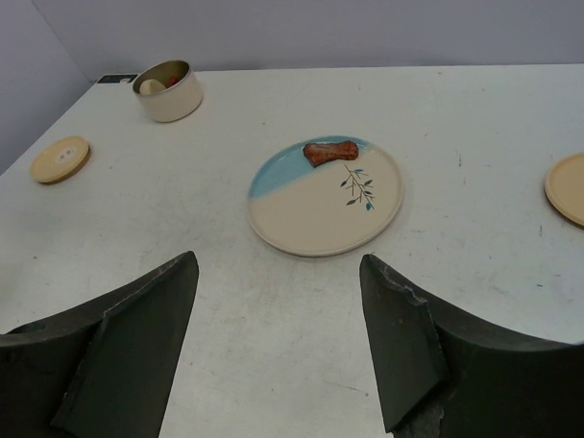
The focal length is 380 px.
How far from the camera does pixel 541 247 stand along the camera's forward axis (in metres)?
0.391

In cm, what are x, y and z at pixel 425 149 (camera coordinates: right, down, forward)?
(18.5, -9.6, 51.8)

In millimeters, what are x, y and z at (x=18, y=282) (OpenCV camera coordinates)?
(-392, 92, 534)

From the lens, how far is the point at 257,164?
57.7cm

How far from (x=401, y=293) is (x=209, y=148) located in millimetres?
574

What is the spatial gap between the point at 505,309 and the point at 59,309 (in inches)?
20.79

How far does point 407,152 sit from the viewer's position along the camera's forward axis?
1.711ft

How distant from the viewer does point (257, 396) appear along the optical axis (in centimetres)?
36.2

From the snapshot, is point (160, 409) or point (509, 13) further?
point (509, 13)

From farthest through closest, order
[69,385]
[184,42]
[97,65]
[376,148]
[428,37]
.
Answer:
[97,65] → [184,42] → [428,37] → [376,148] → [69,385]

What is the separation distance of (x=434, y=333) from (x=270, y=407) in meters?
0.321

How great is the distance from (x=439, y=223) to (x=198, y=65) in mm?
628

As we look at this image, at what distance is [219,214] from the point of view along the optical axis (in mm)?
529

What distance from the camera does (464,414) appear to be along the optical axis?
0.207ft

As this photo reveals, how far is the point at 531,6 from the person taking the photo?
1.747 ft

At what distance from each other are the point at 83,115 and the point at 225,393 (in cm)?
70.8

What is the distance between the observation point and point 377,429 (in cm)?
32.1

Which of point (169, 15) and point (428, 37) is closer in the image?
point (428, 37)

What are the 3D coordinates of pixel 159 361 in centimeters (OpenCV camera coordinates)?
(-3.9, 4.2, 11.1)

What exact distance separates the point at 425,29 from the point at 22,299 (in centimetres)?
72.5

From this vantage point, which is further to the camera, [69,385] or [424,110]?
[424,110]

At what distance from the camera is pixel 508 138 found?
1.628ft

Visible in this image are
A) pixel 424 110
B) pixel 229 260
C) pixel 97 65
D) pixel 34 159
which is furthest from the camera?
pixel 97 65
